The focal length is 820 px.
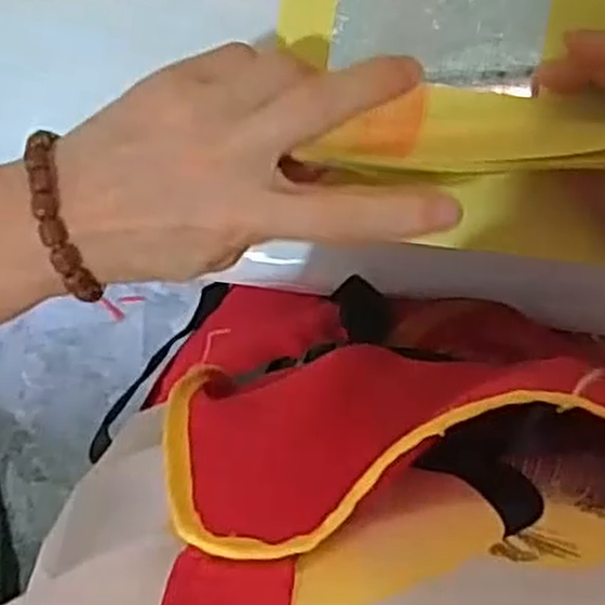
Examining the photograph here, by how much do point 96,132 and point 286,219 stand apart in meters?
0.08

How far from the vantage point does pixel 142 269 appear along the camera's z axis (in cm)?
29.5

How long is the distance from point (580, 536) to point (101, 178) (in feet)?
0.62

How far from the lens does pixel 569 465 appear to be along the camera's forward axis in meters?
0.23

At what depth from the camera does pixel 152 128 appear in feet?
0.93

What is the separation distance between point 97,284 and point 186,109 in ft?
0.23

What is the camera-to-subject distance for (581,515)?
0.676 feet

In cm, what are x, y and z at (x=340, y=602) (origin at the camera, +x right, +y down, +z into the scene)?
(0.9, 6.0, 18.0)

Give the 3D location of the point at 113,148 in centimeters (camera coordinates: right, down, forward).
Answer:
(-6.4, -5.4, 28.9)

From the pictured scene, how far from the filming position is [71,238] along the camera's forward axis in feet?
0.95

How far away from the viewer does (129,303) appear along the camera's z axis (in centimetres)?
139.3

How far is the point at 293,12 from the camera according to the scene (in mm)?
335

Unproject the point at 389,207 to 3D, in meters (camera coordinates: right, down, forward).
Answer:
(0.029, -0.032, 0.272)

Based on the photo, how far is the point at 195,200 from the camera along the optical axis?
10.84 inches

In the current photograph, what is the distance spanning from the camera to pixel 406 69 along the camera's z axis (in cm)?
27.7
